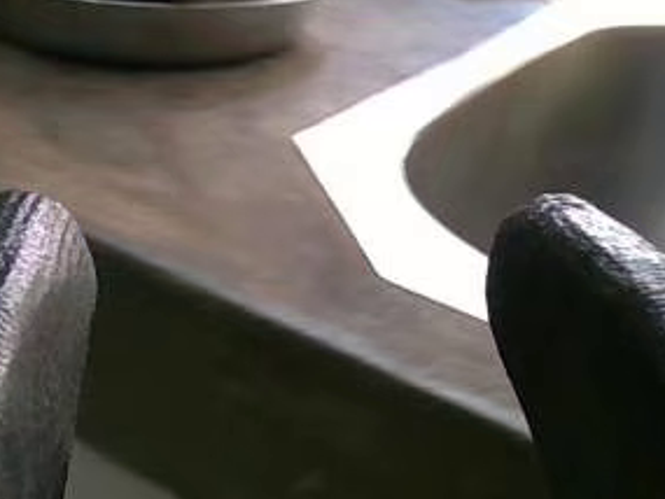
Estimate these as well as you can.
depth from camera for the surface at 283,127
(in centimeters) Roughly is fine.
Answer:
36 cm
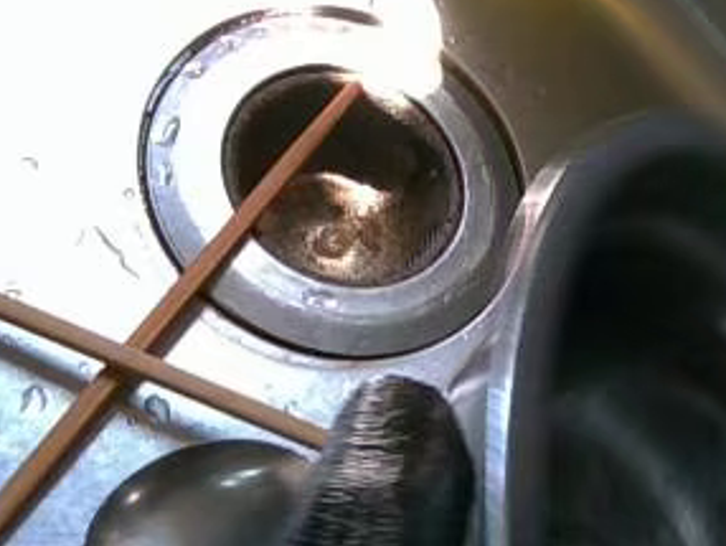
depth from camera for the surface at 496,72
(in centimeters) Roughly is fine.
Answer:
32 cm
